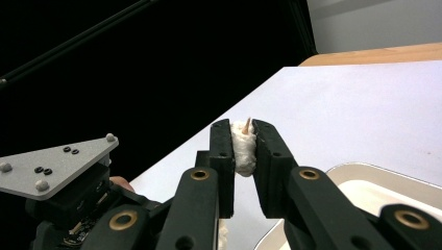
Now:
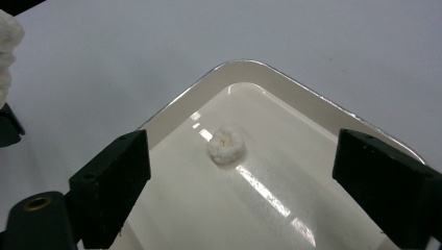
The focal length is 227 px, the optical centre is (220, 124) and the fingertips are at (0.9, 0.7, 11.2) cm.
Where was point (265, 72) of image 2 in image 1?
[370, 170]
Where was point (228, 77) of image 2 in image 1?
[341, 177]
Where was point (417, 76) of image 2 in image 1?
out of view
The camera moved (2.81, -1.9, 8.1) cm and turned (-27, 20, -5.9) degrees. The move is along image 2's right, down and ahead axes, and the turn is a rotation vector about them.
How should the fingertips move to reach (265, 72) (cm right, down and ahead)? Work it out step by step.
In image 1: (370, 170)
Lens distortion: small, but there's too little parallax to triangulate reliably
Estimated depth: about 16.2 cm
Right of the camera = (x - centre x) * depth / focal length = (265 - 220) * 16.2 / 227 = 3.2 cm
Down from the camera = (y - centre y) * depth / focal length = (72 - 124) * 16.2 / 227 = -3.7 cm
Offset = (right, down, depth) - fingertips = (3.2, -3.7, 16.2) - (0.9, 0.7, 11.2) = (2.3, -4.4, 5.0) cm
Between the fingers? no
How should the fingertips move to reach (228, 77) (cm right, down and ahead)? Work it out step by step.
In image 1: (341, 177)
Lens distortion: small
Corrected for the turn = (341, 177) rotated by (27, -20, 5.9) degrees = (251, 74)
Parallax in x = 251 - 228 = 23 px
Pixels from centre = 251 - 220 = 31 px
Depth = (focal length * move right - pixels from centre * move ahead) / parallax = (227 * 2.81 - 31 * 8.1) / 23 = (637.87 - 251.1) / 23 = 386.77 / 23 = 16.8 cm
Right of the camera = (x - centre x) * depth / focal length = (228 - 220) * 16.8 / 227 = 0.6 cm
Down from the camera = (y - centre y) * depth / focal length = (77 - 124) * 16.8 / 227 = -3.5 cm
Offset = (right, down, depth) - fingertips = (0.6, -3.5, 16.8) - (0.9, 0.7, 11.2) = (-0.3, -4.2, 5.6) cm
Between the fingers? no
